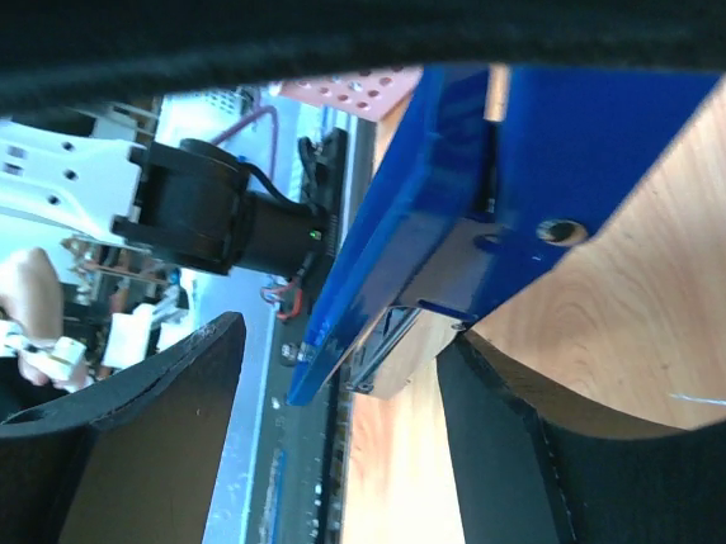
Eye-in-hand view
farther of the spot at pixel <105, 488> and the spot at pixel <48, 151>: the spot at pixel <48, 151>
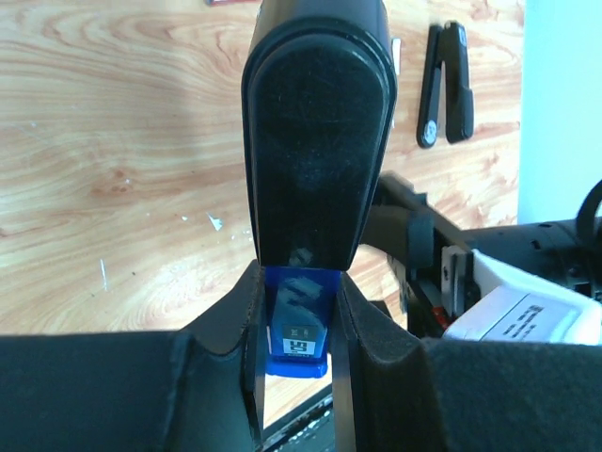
farther of the spot at pixel <225, 230> and the spot at pixel <260, 87>: the spot at pixel <225, 230>
